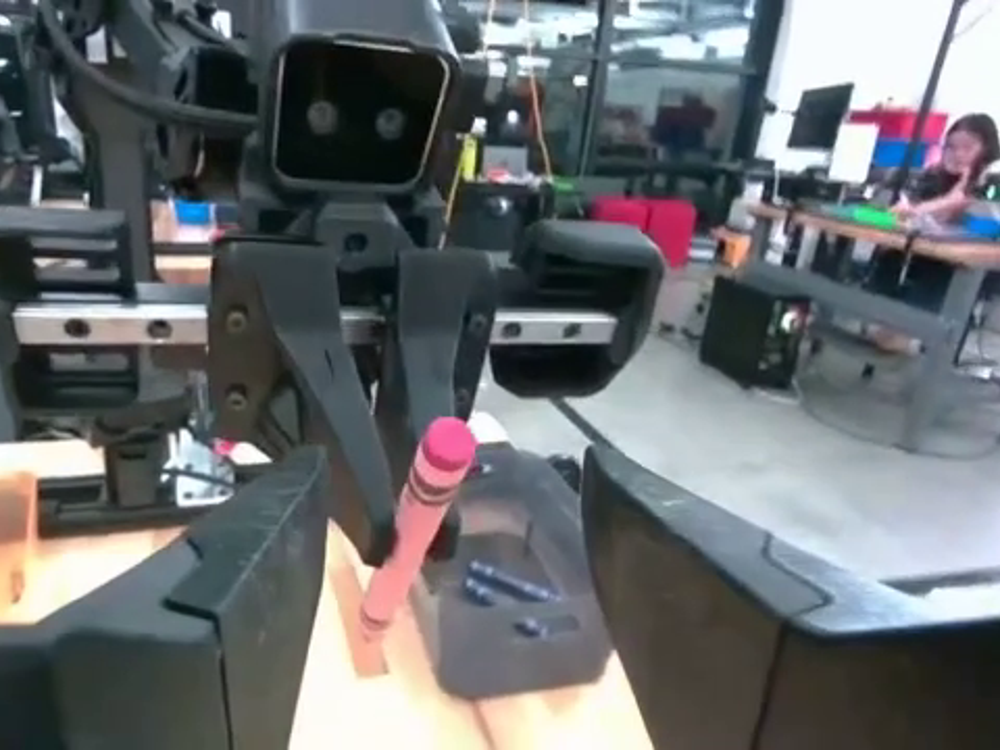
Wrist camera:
The left/right gap between the gripper fingers and the pink-red crayon measures 4mm left.
In tool coordinates, the vertical delta from the gripper's pointing axis to the pink-red crayon is 9mm up.
